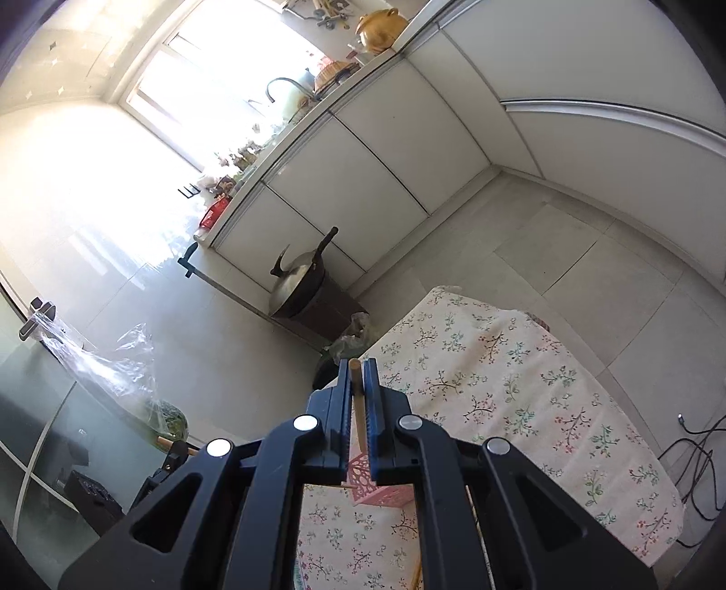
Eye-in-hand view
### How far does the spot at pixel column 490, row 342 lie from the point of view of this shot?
approx. 16.8in

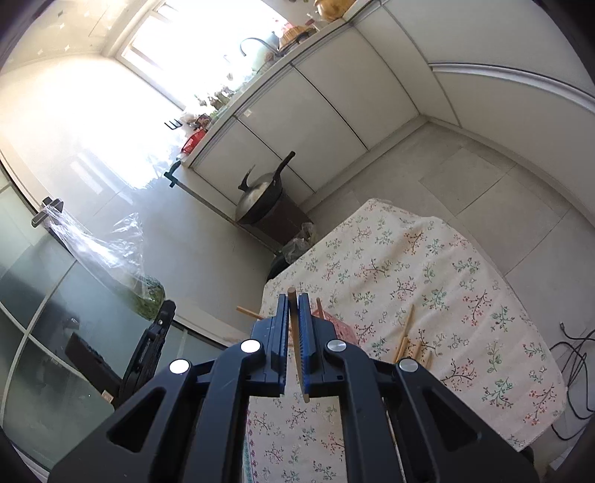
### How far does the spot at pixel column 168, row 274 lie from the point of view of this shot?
approx. 28.4in

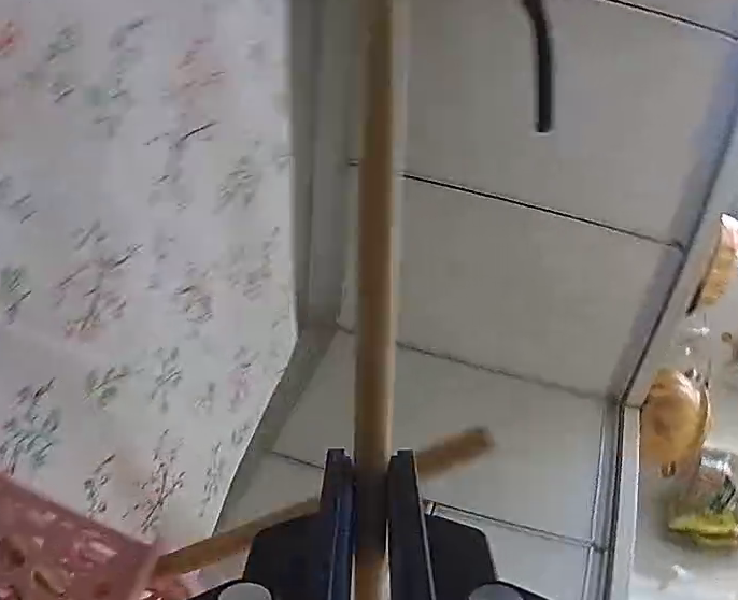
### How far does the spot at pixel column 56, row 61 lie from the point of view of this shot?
approx. 8.7in

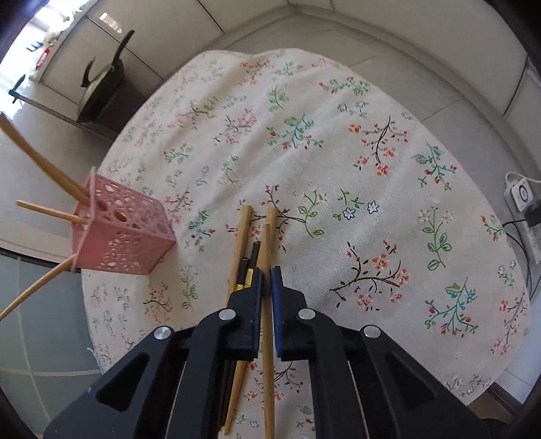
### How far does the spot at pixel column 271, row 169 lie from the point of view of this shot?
approx. 7.0in

